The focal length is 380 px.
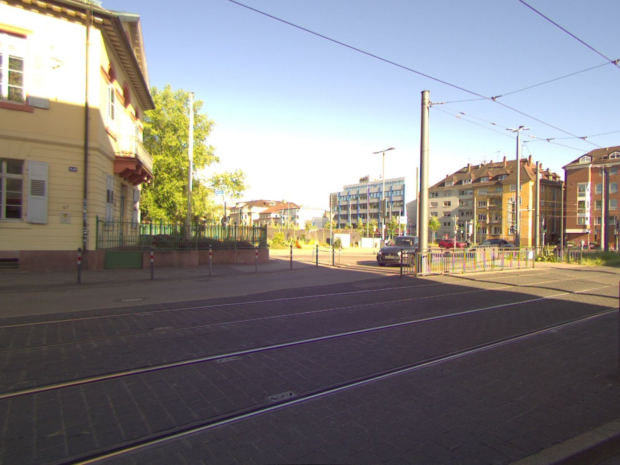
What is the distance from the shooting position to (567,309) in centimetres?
726

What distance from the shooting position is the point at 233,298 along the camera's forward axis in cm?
798

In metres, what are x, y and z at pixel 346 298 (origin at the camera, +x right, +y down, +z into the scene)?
(0.78, 1.36, 8.10)

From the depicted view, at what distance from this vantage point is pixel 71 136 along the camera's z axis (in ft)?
44.4

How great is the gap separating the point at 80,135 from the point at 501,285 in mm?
14644

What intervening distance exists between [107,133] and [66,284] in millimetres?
7761

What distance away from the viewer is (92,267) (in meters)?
13.8

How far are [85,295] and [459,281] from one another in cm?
984

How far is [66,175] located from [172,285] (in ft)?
22.2

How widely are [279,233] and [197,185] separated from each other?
61.5 ft

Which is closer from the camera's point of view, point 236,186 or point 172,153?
point 172,153

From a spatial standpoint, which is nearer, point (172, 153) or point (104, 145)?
point (104, 145)

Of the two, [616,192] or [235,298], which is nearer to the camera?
[235,298]

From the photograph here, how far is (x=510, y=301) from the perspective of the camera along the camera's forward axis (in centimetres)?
812

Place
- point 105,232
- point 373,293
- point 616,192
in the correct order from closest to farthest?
point 373,293 → point 105,232 → point 616,192

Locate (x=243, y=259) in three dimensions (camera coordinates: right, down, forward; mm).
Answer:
(-3088, 1207, 17715)

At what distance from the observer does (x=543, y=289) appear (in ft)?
32.7

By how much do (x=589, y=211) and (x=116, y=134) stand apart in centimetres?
9083

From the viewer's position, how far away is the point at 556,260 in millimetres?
20629

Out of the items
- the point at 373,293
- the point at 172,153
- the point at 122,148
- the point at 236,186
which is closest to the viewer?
the point at 373,293

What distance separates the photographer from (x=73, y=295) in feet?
28.3

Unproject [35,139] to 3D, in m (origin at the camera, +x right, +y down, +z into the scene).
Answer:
(-9.34, -3.04, 13.04)

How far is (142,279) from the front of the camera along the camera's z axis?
11.5 metres
